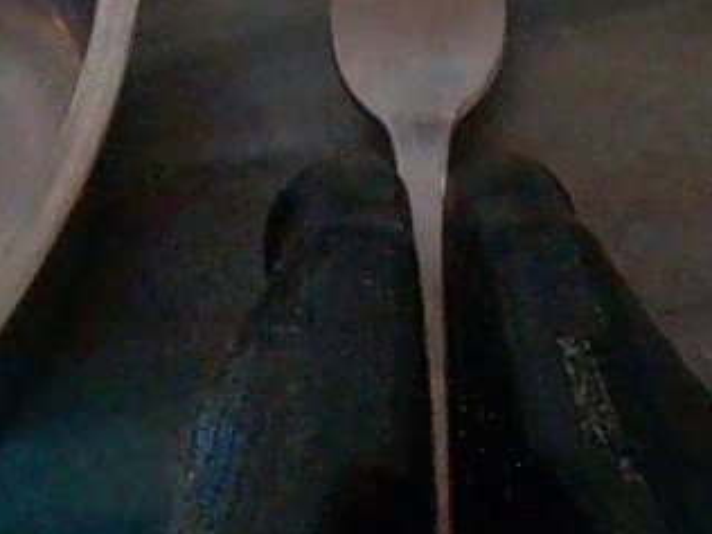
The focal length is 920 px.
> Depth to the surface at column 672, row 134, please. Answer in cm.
10.0 cm
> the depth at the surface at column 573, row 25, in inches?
4.4 in
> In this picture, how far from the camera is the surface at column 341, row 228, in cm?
8.6 cm
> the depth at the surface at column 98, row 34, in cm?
10.0 cm
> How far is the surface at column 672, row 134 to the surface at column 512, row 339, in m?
0.041 m
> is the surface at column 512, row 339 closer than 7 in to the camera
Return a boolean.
true
